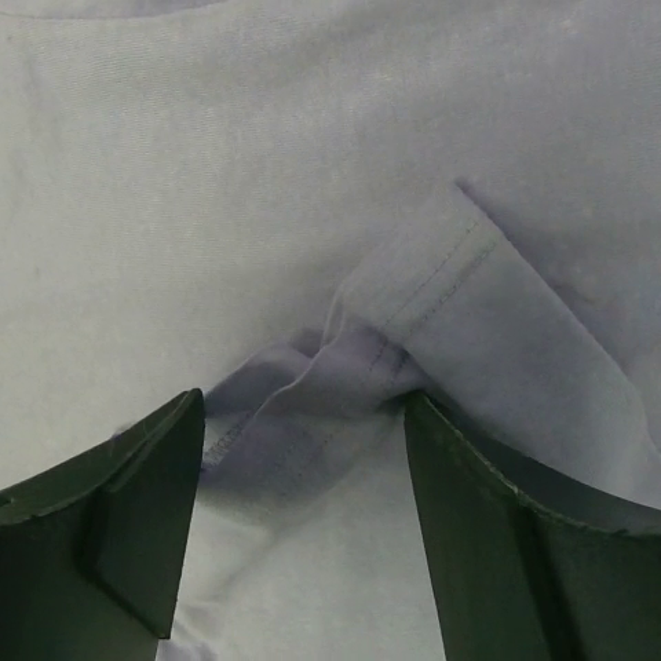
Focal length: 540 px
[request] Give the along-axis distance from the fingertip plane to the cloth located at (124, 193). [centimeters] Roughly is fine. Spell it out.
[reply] Six centimetres.
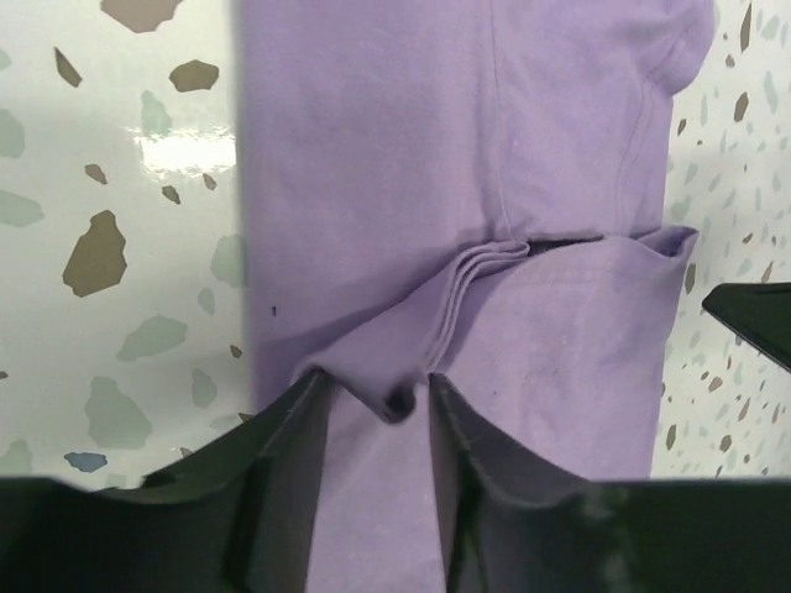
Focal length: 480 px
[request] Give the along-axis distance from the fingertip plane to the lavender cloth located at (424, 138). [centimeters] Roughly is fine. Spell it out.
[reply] Eight centimetres.
